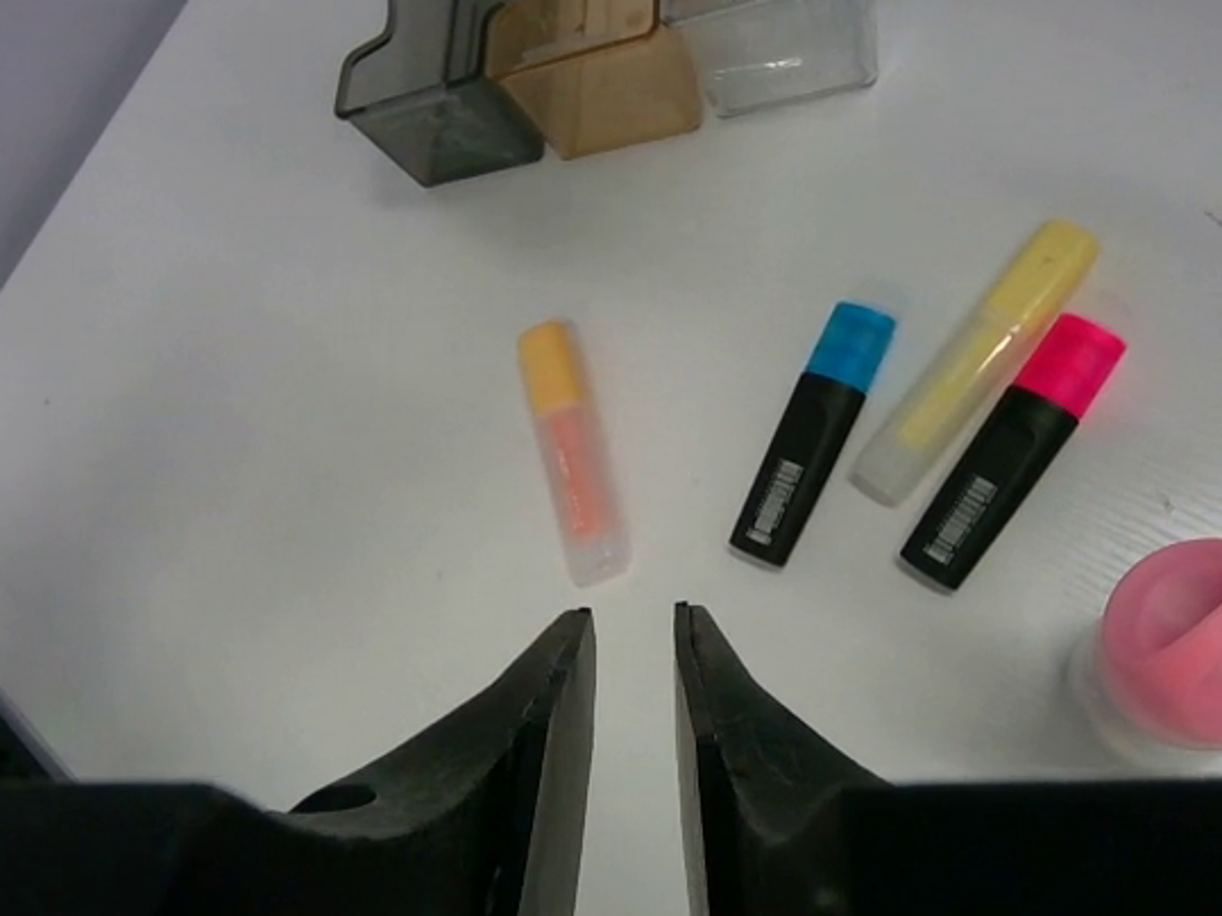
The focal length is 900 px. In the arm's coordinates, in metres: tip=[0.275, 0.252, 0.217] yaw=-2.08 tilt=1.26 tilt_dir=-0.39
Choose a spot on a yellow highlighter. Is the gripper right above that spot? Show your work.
Yellow highlighter: pixel (1050, 268)
Going straight down, the gripper lands at: (848, 744)
Error right in the image ≈ 0.090 m
Error up in the image ≈ 0.157 m
Image right, in the arm's axes = (cos(yaw), sin(yaw)) = (cos(-2.08), sin(-2.08)) = (-0.487, -0.873)
Image up, in the arm's axes = (-sin(yaw), cos(yaw)) = (0.873, -0.487)
Move = error right × image right + error up × image up = 0.090 × (-0.487, -0.873) + 0.157 × (0.873, -0.487) = (0.093, -0.155) m
New position = tip + move = (0.275, 0.252) + (0.093, -0.155) = (0.368, 0.097) m
Length of the move = √(0.093² + (-0.155)²) = 0.181 m
Lined up (within 0.02 m)? 0.181 ≥ 0.02, so no
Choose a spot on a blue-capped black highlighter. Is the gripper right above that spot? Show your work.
Blue-capped black highlighter: pixel (828, 397)
Going straight down, the gripper lands at: (848, 744)
Error right in the image ≈ 0.007 m (as if seen from straight overhead; perspective puts the point's pixel left of the landing spot)
Error up in the image ≈ 0.124 m
Image right, in the arm's axes = (cos(yaw), sin(yaw)) = (cos(-2.08), sin(-2.08)) = (-0.487, -0.873)
Image up, in the arm's axes = (-sin(yaw), cos(yaw)) = (0.873, -0.487)
Move = error right × image right + error up × image up = 0.007 × (-0.487, -0.873) + 0.124 × (0.873, -0.487) = (0.105, -0.066) m
New position = tip + move = (0.275, 0.252) + (0.105, -0.066) = (0.380, 0.186) m
Length of the move = √(0.105² + (-0.066)²) = 0.124 m
Lined up (within 0.02 m)? 0.124 ≥ 0.02, so no
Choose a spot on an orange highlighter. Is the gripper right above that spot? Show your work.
Orange highlighter: pixel (565, 420)
Going straight down, the gripper lands at: (848, 744)
Error right in the image ≈ -0.103 m
Error up in the image ≈ 0.135 m
Image right, in the arm's axes = (cos(yaw), sin(yaw)) = (cos(-2.08), sin(-2.08)) = (-0.487, -0.873)
Image up, in the arm's axes = (-sin(yaw), cos(yaw)) = (0.873, -0.487)
Move = error right × image right + error up × image up = -0.103 × (-0.487, -0.873) + 0.135 × (0.873, -0.487) = (0.168, 0.024) m
New position = tip + move = (0.275, 0.252) + (0.168, 0.024) = (0.443, 0.276) m
Length of the move = √(0.168² + 0.024²) = 0.170 m
Lined up (within 0.02 m)? 0.170 ≥ 0.02, so no
